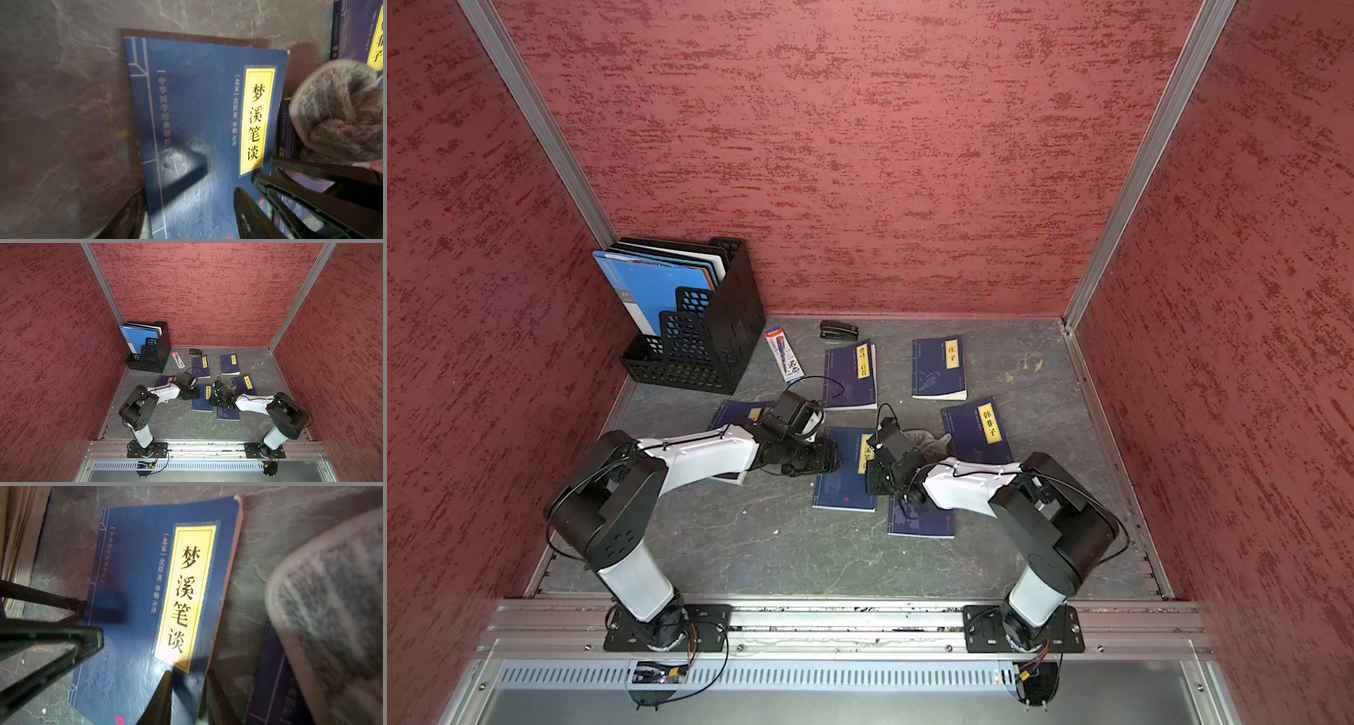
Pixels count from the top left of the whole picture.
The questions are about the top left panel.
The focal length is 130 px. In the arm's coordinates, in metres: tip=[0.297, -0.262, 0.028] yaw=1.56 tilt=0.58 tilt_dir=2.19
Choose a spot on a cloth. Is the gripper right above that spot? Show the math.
Cloth: pixel (335, 107)
Going straight down, the gripper lands at: (184, 186)
Offset right in the picture ≈ 0.165 m
Offset up in the picture ≈ 0.053 m
Picture right, in the arm's axes = (cos(yaw), sin(yaw)) = (cos(1.56), sin(1.56)) = (0.011, 1.000)
Picture up, in the arm's axes = (-sin(yaw), cos(yaw)) = (-1.000, 0.011)
Move = offset right × picture right + offset up × picture up = 0.165 × (0.011, 1.000) + 0.053 × (-1.000, 0.011) = (-0.051, 0.166) m
New position = tip + move = (0.297, -0.262) + (-0.051, 0.166) = (0.246, -0.096) m
Length of the move = √((-0.051)² + 0.166²) = 0.174 m
Lined up (within 0.02 m)? 0.174 ≥ 0.02, so no
